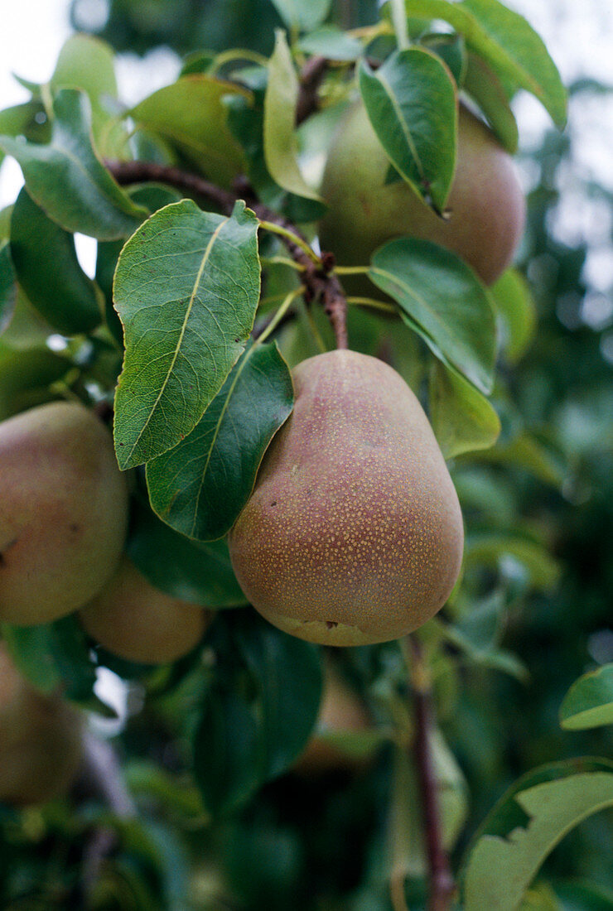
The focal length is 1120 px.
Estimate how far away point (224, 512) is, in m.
0.34
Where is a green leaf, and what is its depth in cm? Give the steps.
Pixel: (181, 321)
Endpoints: (141, 462), (210, 212)
Size in pixels = √((210 − 141)² + (462 − 212)²) = 259 px
Actual size ≈ 7.5 cm
Distance = focal length × actual size / size in pixels = 1120 × 7.5 / 259 = 32.4 cm
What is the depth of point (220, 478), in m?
0.34
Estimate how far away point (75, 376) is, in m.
0.47
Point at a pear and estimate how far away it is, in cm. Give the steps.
Pixel: (349, 509)
Endpoints: (340, 643), (359, 354)
Size in pixels = √((359 − 340)² + (643 − 354)²) = 290 px
Actual size ≈ 8.5 cm
Distance = focal length × actual size / size in pixels = 1120 × 8.5 / 290 = 32.8 cm
